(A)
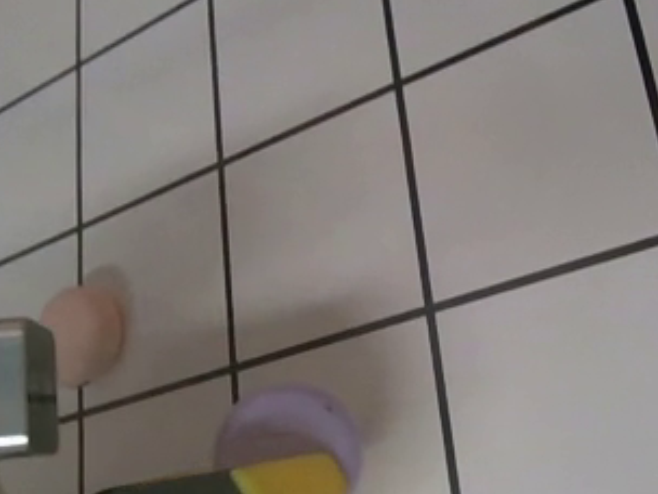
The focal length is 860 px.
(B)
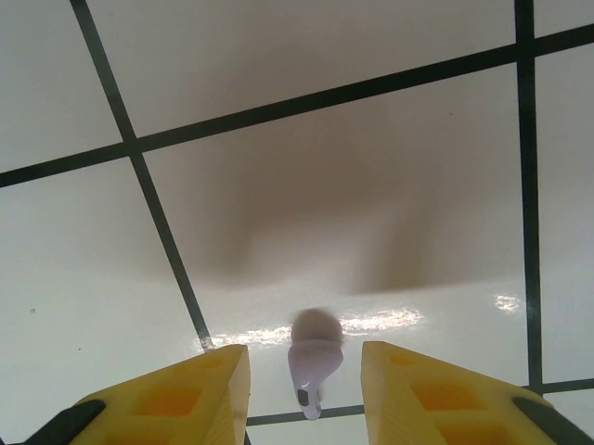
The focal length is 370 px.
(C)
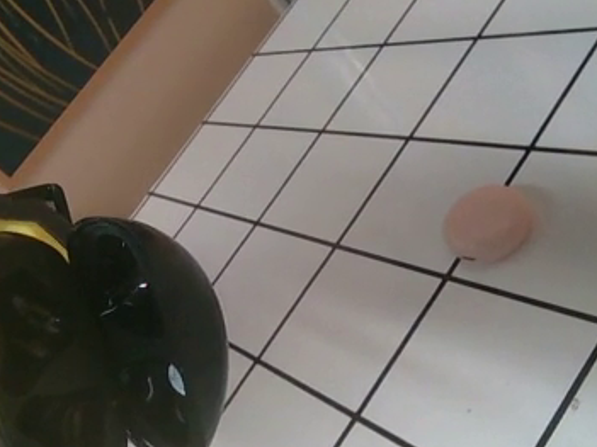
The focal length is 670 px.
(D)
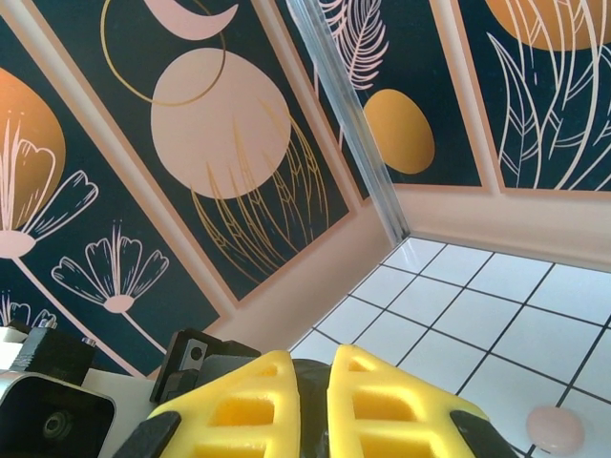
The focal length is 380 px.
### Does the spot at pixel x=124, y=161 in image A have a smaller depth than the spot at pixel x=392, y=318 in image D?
yes

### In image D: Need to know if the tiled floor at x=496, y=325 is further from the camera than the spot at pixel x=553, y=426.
yes

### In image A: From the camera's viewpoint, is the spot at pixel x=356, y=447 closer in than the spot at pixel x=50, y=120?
yes

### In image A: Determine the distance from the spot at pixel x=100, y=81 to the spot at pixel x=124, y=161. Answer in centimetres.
~5.9 centimetres

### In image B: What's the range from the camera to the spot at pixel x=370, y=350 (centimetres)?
~8.5 centimetres

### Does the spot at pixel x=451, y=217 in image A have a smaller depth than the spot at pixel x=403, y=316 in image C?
yes

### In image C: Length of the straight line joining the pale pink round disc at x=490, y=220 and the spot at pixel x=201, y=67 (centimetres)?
~50.7 centimetres

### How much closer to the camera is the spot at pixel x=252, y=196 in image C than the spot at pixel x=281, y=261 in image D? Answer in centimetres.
15.6 centimetres

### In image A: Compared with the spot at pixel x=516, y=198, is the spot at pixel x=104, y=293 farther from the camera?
yes

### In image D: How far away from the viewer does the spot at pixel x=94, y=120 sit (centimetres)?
~54.9 centimetres

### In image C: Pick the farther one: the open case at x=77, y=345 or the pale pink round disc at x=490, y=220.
the pale pink round disc

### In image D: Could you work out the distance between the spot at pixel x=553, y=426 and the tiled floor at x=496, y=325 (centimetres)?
~16.8 centimetres

